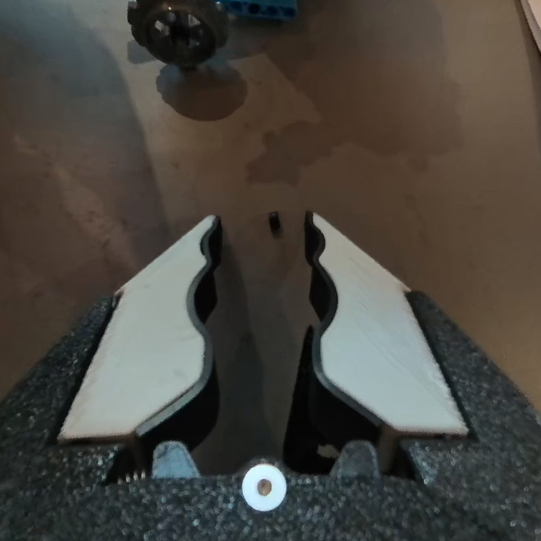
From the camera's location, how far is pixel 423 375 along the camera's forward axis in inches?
2.88

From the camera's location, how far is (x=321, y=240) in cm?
11.7

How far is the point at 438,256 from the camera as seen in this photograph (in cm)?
15.5

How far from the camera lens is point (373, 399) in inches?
2.70

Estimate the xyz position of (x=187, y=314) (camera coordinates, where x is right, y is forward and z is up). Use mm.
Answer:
(-20, 87, -10)

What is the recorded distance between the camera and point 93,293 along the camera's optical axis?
6.05 inches

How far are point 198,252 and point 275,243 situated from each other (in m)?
0.05

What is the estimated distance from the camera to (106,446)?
62mm

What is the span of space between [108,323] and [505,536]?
0.08 metres

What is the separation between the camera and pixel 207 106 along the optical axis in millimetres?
164

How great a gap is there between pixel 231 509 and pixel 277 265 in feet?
0.36

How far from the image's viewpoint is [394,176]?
6.28 inches

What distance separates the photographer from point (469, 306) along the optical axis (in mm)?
152

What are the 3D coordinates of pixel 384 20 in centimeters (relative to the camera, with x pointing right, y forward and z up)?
(5.5, 16.8, 12.0)

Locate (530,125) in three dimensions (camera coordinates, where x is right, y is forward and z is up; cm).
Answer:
(11.8, 16.2, 6.6)
